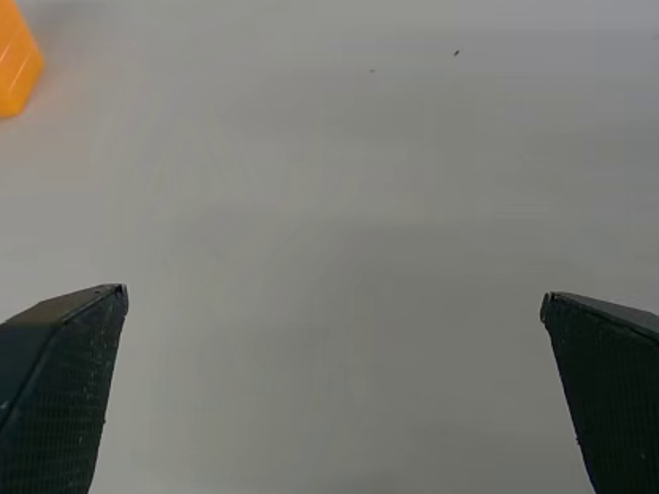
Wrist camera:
In terms of distance from the camera, by what margin does point column 309, row 491 exceed point column 620, row 433? 0.038 m.
How far back from the lens is point column 40, row 355? 0.067 m.
Estimate the distance between the camera and point column 10, row 133. 0.213 m.
distance point column 0, row 458 and point column 10, row 133 0.185 m.
If you measured straight from point column 95, row 437 to point column 620, row 433 with a ruler, what would you get? 0.070 m.
how far is point column 309, row 491 from point column 113, row 347 in real life 0.050 m.
What depth does the camera see point column 95, row 437 at? 0.085 m.
